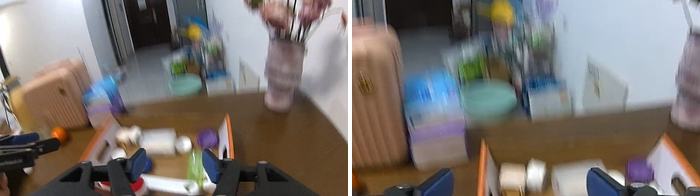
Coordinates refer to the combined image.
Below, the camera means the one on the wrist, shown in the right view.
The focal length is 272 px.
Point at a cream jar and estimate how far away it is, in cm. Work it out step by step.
Pixel: (512, 175)
Endpoints: (499, 176), (525, 178)
Apparent size = √((525 - 499)² + (178 - 176)²) = 26 px
Physical size ≈ 4.1 cm
Depth = focal length · physical size / apparent size = 272 · 4.1 / 26 = 42.9 cm
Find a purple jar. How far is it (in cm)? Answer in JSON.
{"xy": [639, 169], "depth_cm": 44.4}
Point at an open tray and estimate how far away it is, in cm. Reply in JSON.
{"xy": [481, 190], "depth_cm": 33.4}
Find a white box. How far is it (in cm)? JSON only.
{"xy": [572, 179], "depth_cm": 39.9}
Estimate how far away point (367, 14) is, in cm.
326.6
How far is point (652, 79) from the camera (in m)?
1.041
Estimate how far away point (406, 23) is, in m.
4.104
